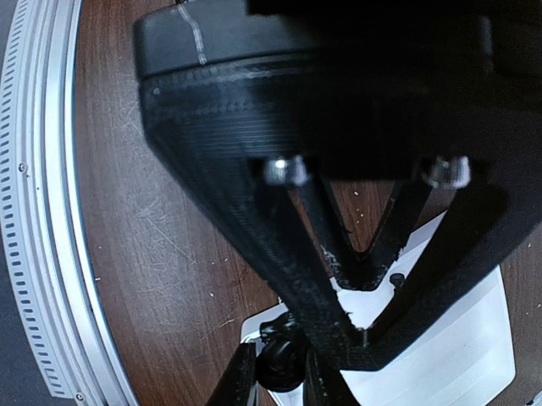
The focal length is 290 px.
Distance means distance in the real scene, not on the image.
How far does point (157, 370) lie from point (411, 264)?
28.5 cm

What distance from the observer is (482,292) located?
10.50 inches

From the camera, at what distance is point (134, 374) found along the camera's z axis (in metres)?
0.243

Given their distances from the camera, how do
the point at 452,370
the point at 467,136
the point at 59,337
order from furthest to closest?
the point at 452,370
the point at 59,337
the point at 467,136

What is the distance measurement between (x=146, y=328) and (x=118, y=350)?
48 millimetres

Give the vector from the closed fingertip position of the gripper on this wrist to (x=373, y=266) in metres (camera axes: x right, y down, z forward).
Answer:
(0.033, -0.031, 0.004)

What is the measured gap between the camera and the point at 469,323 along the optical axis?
273mm

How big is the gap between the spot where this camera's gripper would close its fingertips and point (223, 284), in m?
0.173

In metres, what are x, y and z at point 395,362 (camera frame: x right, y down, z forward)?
(0.133, 0.179, 0.265)

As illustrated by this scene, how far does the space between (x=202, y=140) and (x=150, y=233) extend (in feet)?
0.796

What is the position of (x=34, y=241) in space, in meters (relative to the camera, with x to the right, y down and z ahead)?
(-0.263, 0.044, 0.235)

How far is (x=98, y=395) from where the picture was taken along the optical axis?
9.25 inches

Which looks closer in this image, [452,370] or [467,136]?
[467,136]

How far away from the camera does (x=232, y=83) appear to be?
0.033 m

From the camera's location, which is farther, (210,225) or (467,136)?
(210,225)

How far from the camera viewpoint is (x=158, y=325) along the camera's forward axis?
0.248m

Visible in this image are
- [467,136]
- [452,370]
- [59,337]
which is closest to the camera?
[467,136]

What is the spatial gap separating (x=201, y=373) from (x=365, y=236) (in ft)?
0.708

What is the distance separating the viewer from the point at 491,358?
10.69 inches

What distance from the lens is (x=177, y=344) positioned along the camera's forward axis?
9.81 inches

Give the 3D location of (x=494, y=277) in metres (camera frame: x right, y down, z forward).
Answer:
(0.245, 0.086, 0.248)

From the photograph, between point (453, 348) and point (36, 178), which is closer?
point (36, 178)

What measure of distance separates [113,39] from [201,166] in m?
0.325

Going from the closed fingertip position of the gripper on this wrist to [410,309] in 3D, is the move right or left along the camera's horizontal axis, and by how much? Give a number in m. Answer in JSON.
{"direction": "right", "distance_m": 0.025}

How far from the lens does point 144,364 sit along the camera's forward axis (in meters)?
0.245

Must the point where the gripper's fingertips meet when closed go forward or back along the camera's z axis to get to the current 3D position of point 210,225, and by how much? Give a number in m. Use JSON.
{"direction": "forward", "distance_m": 0.164}

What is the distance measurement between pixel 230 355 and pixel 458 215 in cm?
27.0
